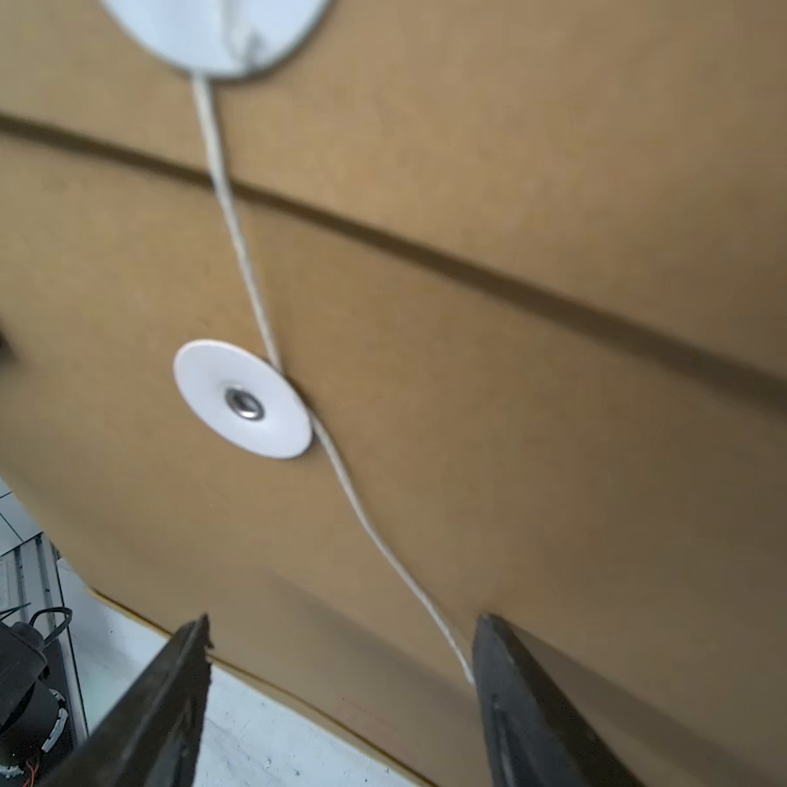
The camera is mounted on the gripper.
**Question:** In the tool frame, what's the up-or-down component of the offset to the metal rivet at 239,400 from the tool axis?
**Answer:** Up: 0.053 m

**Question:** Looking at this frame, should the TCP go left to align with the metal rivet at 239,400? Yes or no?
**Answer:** Yes

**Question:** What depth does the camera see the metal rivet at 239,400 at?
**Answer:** 0.075 m

